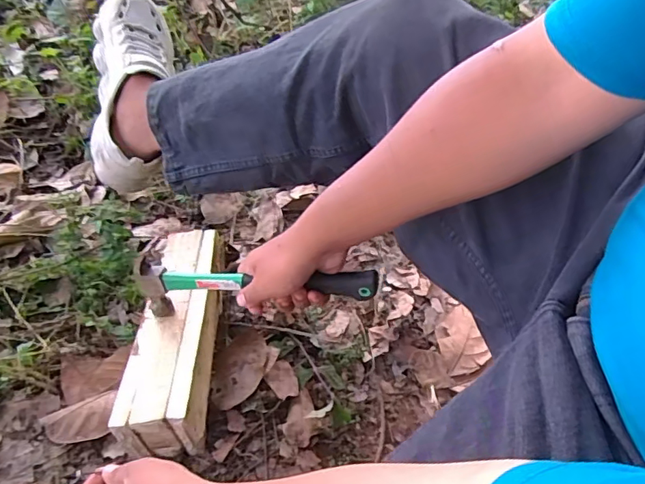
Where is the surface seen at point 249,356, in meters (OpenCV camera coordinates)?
(-0.090, 0.141, 0.636)

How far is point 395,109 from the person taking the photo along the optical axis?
46.9cm

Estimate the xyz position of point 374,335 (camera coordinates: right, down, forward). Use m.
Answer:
(0.069, 0.124, 0.673)

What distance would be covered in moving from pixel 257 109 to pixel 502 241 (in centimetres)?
29.4

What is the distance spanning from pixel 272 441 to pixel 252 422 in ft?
0.105

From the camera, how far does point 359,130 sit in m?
0.505

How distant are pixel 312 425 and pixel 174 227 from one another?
1.312 ft

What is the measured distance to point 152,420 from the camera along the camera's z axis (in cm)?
51.0

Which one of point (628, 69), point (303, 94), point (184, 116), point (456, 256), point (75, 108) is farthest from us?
point (75, 108)

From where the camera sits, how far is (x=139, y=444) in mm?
539

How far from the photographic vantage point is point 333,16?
51.1 cm

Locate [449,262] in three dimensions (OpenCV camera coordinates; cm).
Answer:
(11.7, 1.9, 46.5)

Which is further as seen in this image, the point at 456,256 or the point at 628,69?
the point at 456,256

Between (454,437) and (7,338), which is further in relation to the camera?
(7,338)

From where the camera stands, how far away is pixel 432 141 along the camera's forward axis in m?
0.359

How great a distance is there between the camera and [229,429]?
23.29 inches

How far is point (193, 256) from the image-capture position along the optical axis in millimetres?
667

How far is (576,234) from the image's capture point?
40.4 centimetres

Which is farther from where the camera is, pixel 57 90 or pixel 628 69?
pixel 57 90

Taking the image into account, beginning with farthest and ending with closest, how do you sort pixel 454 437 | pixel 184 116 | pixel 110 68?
pixel 110 68
pixel 184 116
pixel 454 437

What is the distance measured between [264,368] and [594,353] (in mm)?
413

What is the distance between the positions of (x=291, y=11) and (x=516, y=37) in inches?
46.22

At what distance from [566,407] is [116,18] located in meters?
0.730
